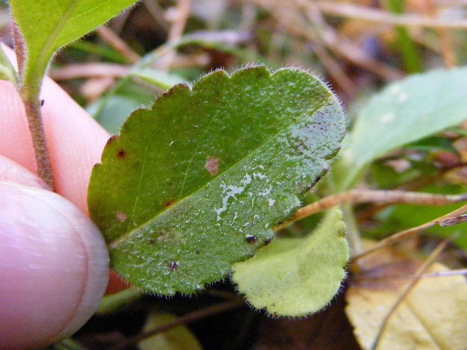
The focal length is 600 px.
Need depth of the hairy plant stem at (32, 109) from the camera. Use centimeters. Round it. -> It's 6 centimeters away.
